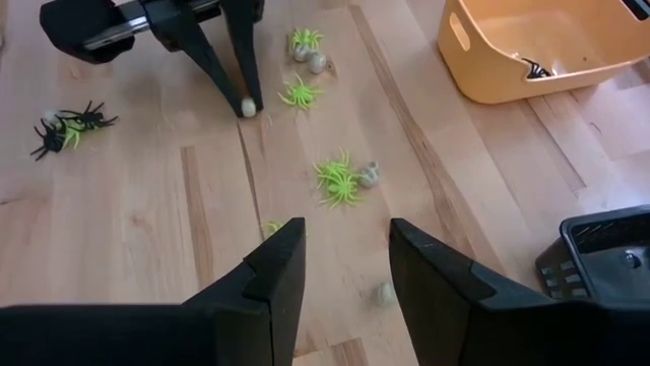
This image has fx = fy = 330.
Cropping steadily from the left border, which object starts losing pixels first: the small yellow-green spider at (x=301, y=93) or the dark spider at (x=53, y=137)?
the dark spider

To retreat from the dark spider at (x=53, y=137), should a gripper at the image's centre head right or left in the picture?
right

